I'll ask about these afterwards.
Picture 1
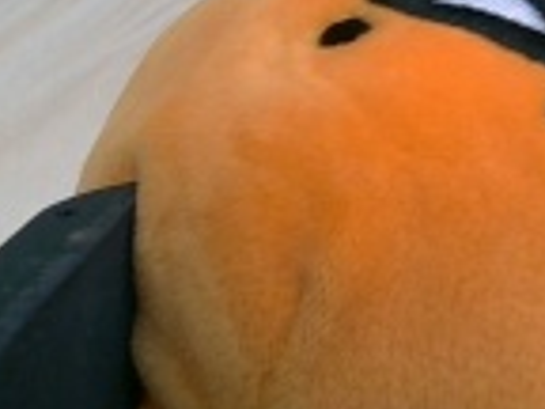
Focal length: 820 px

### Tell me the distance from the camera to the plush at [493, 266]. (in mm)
71 mm

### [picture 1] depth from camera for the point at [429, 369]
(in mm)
69 mm

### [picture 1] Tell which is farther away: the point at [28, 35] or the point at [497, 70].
The point at [28, 35]

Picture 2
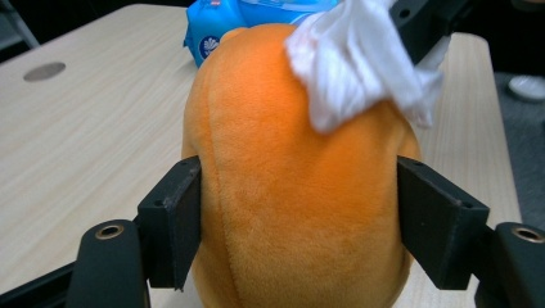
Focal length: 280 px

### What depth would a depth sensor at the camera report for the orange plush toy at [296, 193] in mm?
72 mm

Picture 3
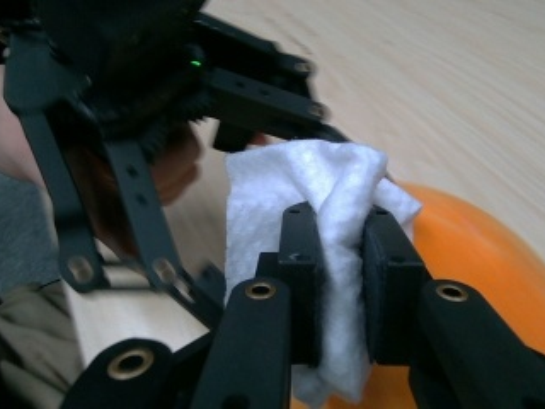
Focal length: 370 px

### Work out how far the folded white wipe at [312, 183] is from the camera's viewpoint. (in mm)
102 mm

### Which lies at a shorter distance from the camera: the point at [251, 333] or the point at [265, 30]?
The point at [251, 333]

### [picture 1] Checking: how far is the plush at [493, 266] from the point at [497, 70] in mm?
21 mm

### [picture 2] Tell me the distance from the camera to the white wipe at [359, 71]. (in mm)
84 mm

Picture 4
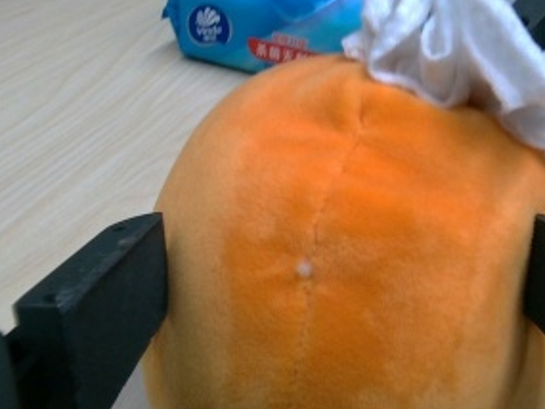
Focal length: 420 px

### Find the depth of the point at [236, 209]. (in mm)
82 mm

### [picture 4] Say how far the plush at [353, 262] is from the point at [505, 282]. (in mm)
31 mm

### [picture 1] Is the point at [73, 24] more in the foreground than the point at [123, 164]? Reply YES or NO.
NO

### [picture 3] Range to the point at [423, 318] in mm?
63 mm

